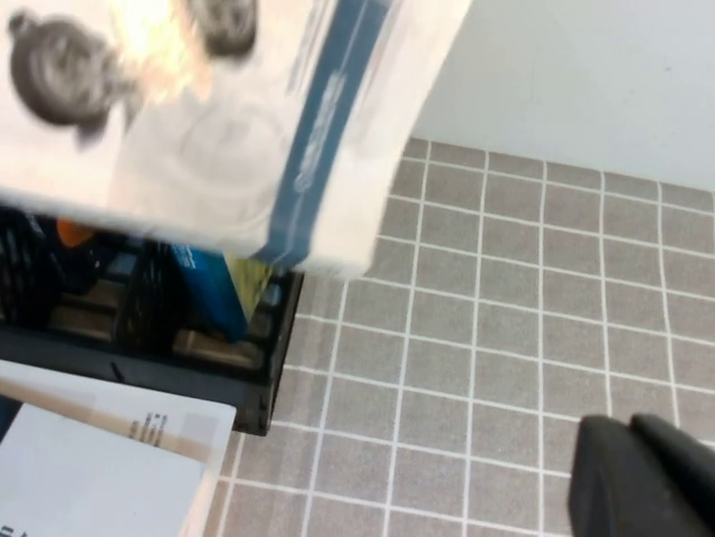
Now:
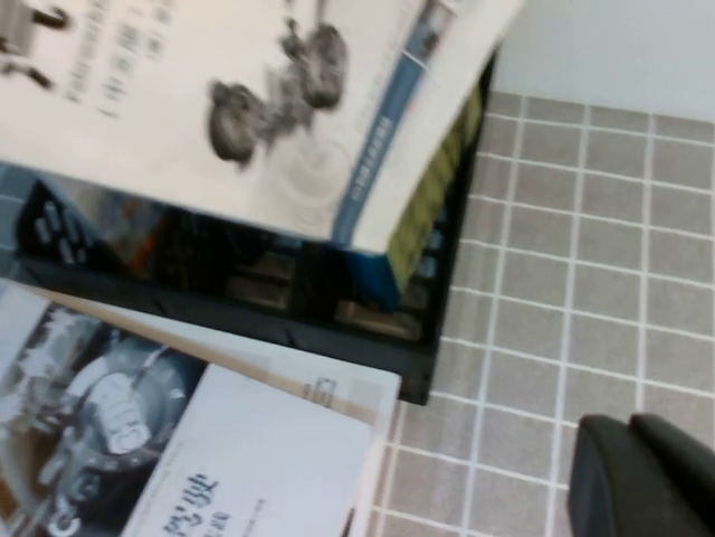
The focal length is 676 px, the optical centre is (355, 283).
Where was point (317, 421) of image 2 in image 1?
[142, 460]
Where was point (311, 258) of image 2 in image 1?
[140, 288]
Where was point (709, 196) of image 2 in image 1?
[534, 227]
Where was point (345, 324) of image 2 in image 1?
[183, 356]
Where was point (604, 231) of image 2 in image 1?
[441, 259]
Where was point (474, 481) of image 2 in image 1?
[311, 510]
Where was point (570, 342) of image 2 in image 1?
[407, 366]
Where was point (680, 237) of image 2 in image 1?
[508, 265]
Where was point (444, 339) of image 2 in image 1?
[286, 367]
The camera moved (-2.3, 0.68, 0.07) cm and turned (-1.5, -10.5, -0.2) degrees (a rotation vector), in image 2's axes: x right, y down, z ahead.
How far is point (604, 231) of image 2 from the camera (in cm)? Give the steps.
Same point in image 1: (441, 259)
Lens distortion: small
Without the rotation = (441, 259) rotated by (1.5, 10.5, 0.2) degrees = (572, 240)
Parallax in x = 572 - 604 = -32 px
Pixels from centre = 572 - 355 = 217 px
Depth = (focal length * move right - pixels from centre * move ahead) / parallax = (676 * (-2.3) - 217 * 0.07) / (-32) = (-1554.8 - 15.19) / (-32) = -1569.99 / (-32) = 49.1 cm
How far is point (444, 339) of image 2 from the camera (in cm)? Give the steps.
Same point in image 1: (286, 367)
Lens distortion: small
Without the rotation = (286, 367) rotated by (1.5, 10.5, 0.2) degrees = (410, 349)
Parallax in x = 410 - 444 = -34 px
Pixels from centre = 410 - 355 = 55 px
Depth = (focal length * move right - pixels from centre * move ahead) / parallax = (676 * (-2.3) - 55 * 0.07) / (-34) = (-1554.8 - 3.85) / (-34) = -1558.65 / (-34) = 45.8 cm
